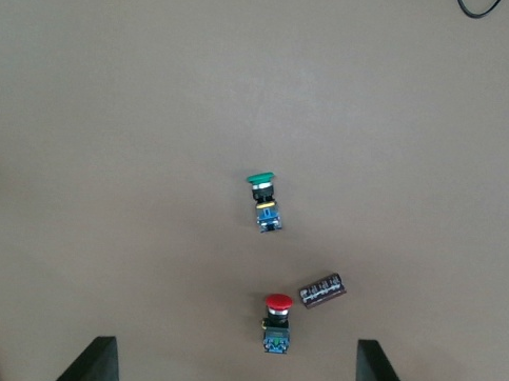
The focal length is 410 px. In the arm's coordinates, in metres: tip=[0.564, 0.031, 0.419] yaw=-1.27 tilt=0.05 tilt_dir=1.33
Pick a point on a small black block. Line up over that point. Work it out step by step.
Small black block: at (324, 288)
Where the gripper would land: (270, 220)
Gap right in the image ≈ 0.073 m
Gap up in the image ≈ -0.099 m
Image right, in the arm's axes = (cos(yaw), sin(yaw)) = (cos(-1.27), sin(-1.27)) = (0.296, -0.955)
Image up, in the arm's axes = (-sin(yaw), cos(yaw)) = (0.955, 0.296)
Move = gap right × image right + gap up × image up = 0.073 × (0.296, -0.955) + (-0.099) × (0.955, 0.296) = (-0.073, -0.099) m
Target = tip + move = (0.564, 0.031) + (-0.073, -0.099) = (0.491, -0.068) m
Distance to move = √((-0.073)² + (-0.099)²) = 0.123 m
Lined up before the move (within 0.02 m)? 0.123 ≥ 0.02, so no
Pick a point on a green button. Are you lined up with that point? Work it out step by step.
Green button: at (263, 201)
Where the gripper would land: (270, 220)
Gap right in the image ≈ -0.008 m
Gap up in the image ≈ 0.025 m
Image right, in the arm's axes = (cos(yaw), sin(yaw)) = (cos(-1.27), sin(-1.27)) = (0.296, -0.955)
Image up, in the arm's axes = (-sin(yaw), cos(yaw)) = (0.955, 0.296)
Move = gap right × image right + gap up × image up = -0.008 × (0.296, -0.955) + 0.025 × (0.955, 0.296) = (0.022, 0.015) m
Target = tip + move = (0.564, 0.031) + (0.022, 0.015) = (0.586, 0.046) m
Distance to move = √(0.022² + 0.015²) = 0.027 m
Lined up (within 0.02 m)? 0.027 ≥ 0.02, so no
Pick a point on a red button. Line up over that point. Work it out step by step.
Red button: at (276, 320)
Where the gripper would land: (270, 220)
Gap right in the image ≈ 0.007 m
Gap up in the image ≈ -0.143 m
Image right, in the arm's axes = (cos(yaw), sin(yaw)) = (cos(-1.27), sin(-1.27)) = (0.296, -0.955)
Image up, in the arm's axes = (-sin(yaw), cos(yaw)) = (0.955, 0.296)
Move = gap right × image right + gap up × image up = 0.007 × (0.296, -0.955) + (-0.143) × (0.955, 0.296) = (-0.134, -0.049) m
Target = tip + move = (0.564, 0.031) + (-0.134, -0.049) = (0.430, -0.018) m
Distance to move = √((-0.134)² + (-0.049)²) = 0.143 m
Lined up before the move (within 0.02 m)? 0.143 ≥ 0.02, so no
